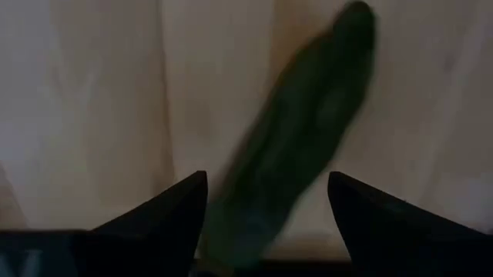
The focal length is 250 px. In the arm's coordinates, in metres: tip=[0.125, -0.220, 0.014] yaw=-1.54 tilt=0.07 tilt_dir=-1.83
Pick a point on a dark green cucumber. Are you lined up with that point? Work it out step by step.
Dark green cucumber: at (309, 131)
Going straight down, the gripper lands at: (265, 161)
Offset right in the picture ≈ 0.022 m
Offset up in the picture ≈ 0.016 m
Picture right, in the arm's axes = (cos(yaw), sin(yaw)) = (cos(-1.54), sin(-1.54)) = (0.031, -1.000)
Picture up, in the arm's axes = (-sin(yaw), cos(yaw)) = (1.000, 0.031)
Move = offset right × picture right + offset up × picture up = 0.022 × (0.031, -1.000) + 0.016 × (1.000, 0.031) = (0.017, -0.022) m
Goal = tip + move = (0.125, -0.220) + (0.017, -0.022) = (0.142, -0.242) m
Distance to move = √(0.017² + (-0.022)²) = 0.028 m
Lined up (within 0.02 m)? 0.028 ≥ 0.02, so no
